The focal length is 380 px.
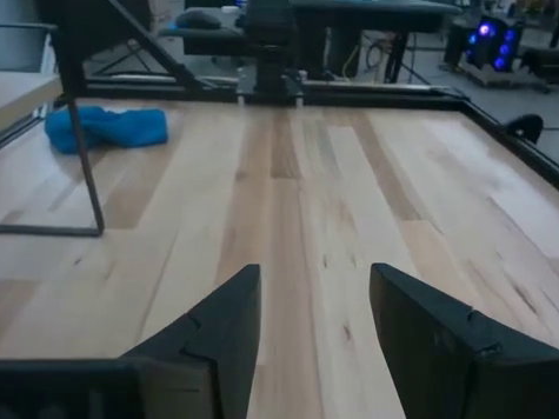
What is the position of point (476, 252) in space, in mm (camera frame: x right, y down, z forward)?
(188, 41, 363)

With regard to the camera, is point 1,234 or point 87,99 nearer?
point 1,234

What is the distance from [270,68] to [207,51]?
38.9 cm

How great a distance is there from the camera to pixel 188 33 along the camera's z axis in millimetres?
982

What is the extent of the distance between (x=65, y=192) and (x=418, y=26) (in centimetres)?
100.8

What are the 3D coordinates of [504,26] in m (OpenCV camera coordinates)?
(2.514, -2.047, 4.220)

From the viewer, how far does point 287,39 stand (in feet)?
2.152

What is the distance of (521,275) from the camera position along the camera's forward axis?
1.108ft

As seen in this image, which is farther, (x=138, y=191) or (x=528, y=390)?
(x=138, y=191)

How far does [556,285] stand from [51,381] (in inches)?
15.66

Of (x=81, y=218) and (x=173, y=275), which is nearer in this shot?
(x=173, y=275)

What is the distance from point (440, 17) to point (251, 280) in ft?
3.859

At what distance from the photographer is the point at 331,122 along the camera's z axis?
644mm

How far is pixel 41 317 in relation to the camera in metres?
0.276

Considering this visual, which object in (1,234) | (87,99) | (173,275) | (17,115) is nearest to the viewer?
(17,115)

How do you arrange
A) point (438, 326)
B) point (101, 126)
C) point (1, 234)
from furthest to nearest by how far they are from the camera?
point (101, 126) > point (1, 234) > point (438, 326)

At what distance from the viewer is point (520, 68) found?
434.5 cm

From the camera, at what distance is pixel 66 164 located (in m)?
0.478

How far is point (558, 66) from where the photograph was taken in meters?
4.206

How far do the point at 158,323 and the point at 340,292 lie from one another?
0.143 meters

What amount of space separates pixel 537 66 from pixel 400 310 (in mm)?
5299

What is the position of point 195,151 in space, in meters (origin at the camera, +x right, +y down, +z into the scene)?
(-0.116, -0.081, 0.527)

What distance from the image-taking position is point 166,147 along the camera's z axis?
0.534 meters
